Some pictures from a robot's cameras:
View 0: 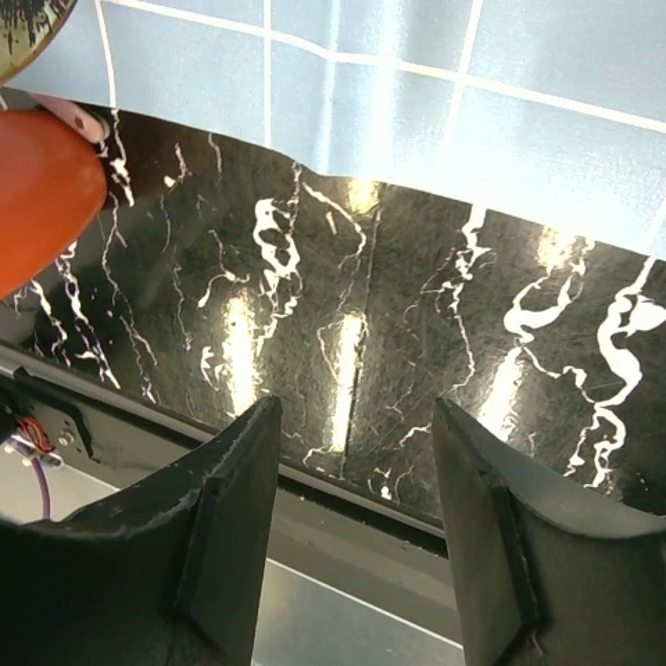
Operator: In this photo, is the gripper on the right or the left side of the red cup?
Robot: right
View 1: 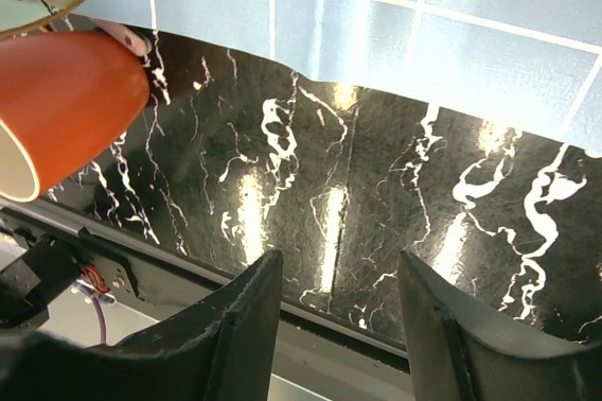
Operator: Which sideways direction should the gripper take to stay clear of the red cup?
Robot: right
